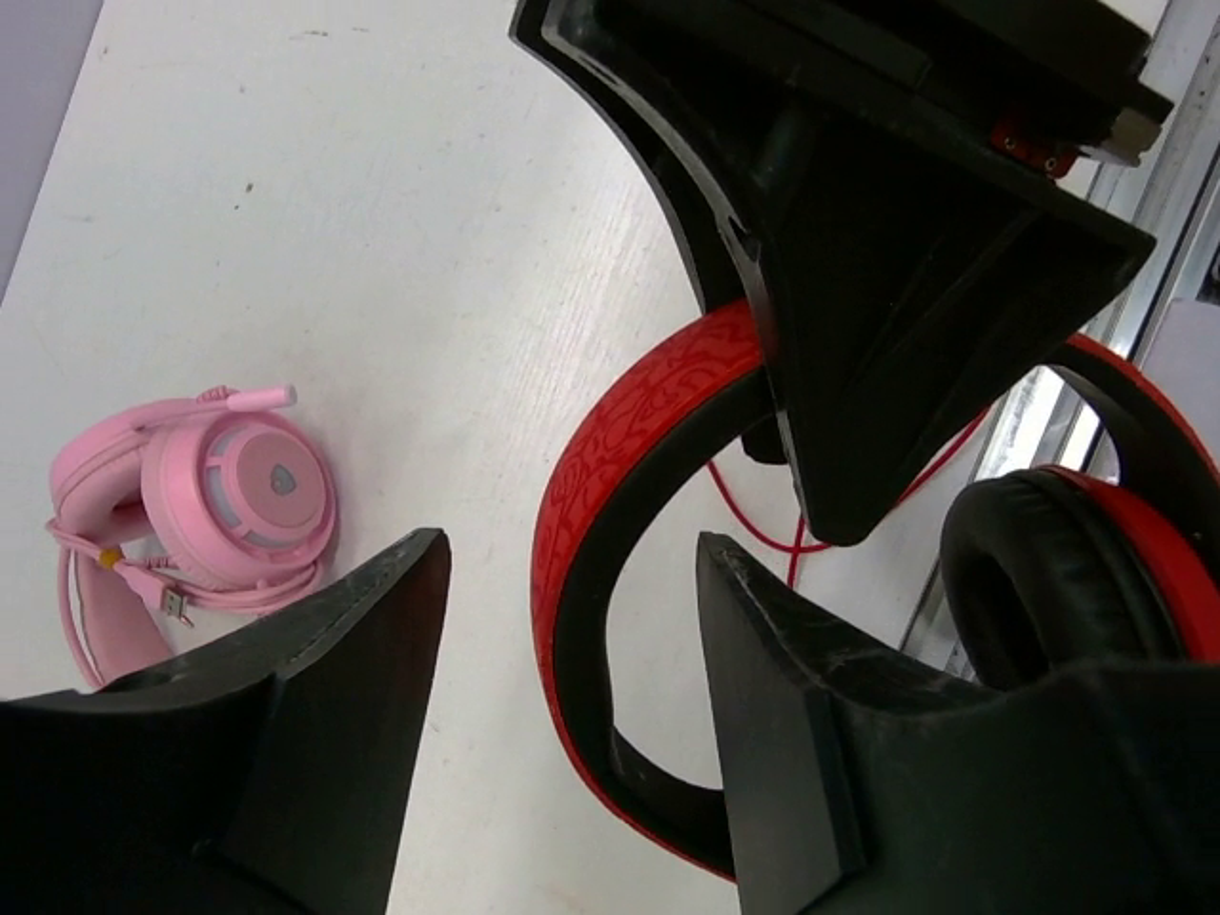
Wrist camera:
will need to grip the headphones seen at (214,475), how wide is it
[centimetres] About 12.0 centimetres
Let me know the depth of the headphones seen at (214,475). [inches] About 14.9 inches
